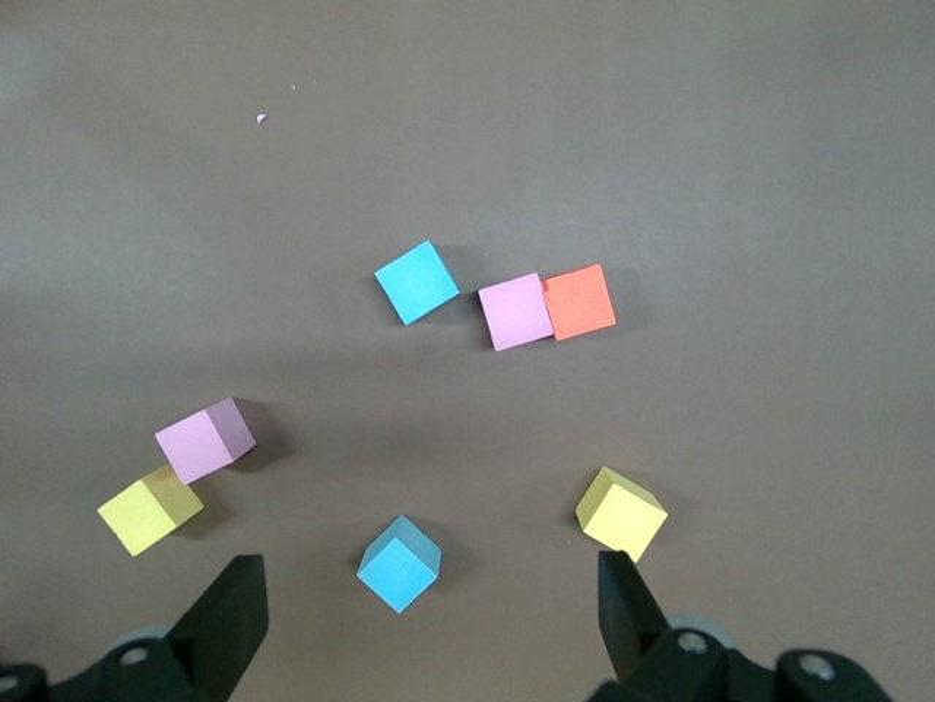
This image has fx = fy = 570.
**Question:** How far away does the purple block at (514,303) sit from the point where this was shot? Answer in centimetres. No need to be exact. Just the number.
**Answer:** 54

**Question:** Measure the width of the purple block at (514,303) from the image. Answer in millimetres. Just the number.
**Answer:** 57

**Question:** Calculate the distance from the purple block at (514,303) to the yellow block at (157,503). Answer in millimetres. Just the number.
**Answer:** 417

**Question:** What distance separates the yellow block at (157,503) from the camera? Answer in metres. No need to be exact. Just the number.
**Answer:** 0.57

